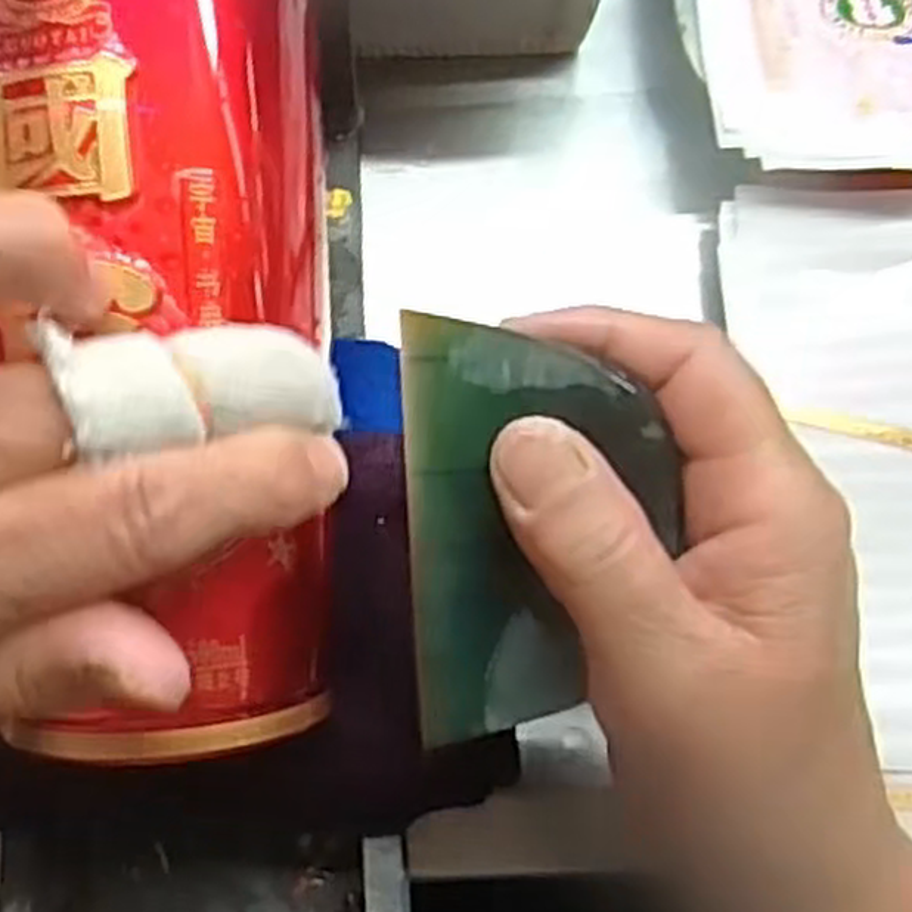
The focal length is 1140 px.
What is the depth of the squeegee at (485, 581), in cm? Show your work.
Opposite edges: (408, 308), (433, 750)
True span ≈ 9.1 cm
Apparent span = sqrt((433 - 408)^2 + (750 - 308)^2) = 443 px
Distance = focal length * true span / apparent span = 1140 * 9.1 / 443 = 23.4 cm
